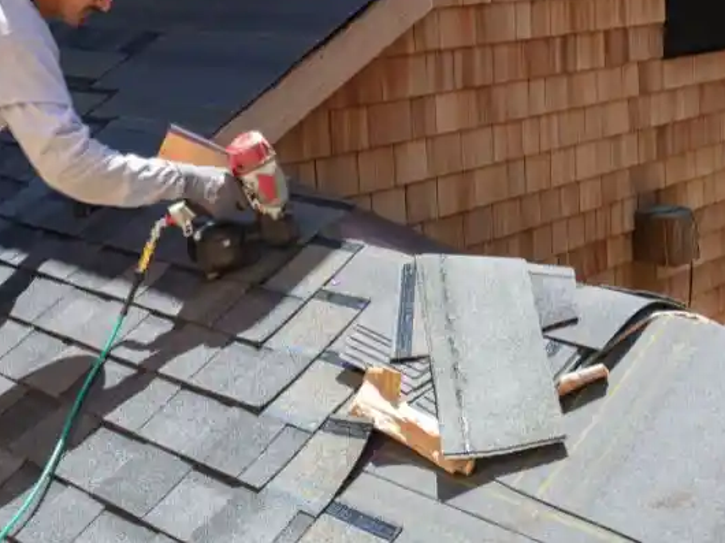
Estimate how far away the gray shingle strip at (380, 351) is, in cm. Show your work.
Edges: (341, 341), (430, 380)
Real size ≈ 26.2 cm
Apparent size = √((430 - 341)² + (380 - 341)²) = 97 px
Focal length ≈ 1110 px
Depth = focal length × real size / apparent size = 1110 × 26.2 / 97 = 299.8 cm
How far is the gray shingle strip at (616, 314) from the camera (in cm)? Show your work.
Edges: (545, 334), (677, 306)
Real size ≈ 36.3 cm
Apparent size = √((677 - 545)² + (334 - 306)²) = 135 px
Depth = focal length × real size / apparent size = 1110 × 36.3 / 135 = 298.5 cm
